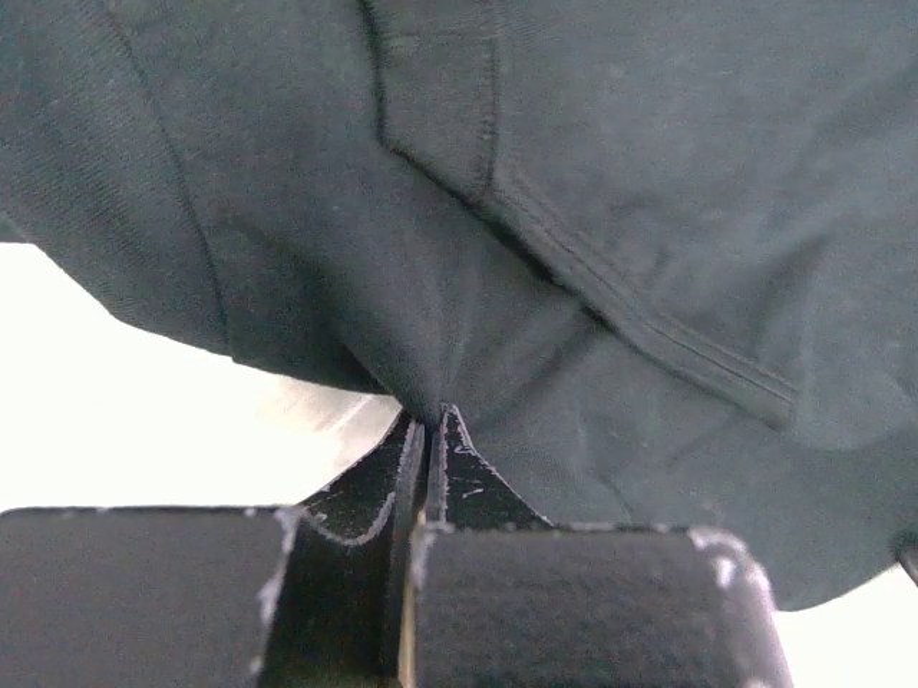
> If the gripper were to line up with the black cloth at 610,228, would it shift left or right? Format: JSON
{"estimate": "right"}
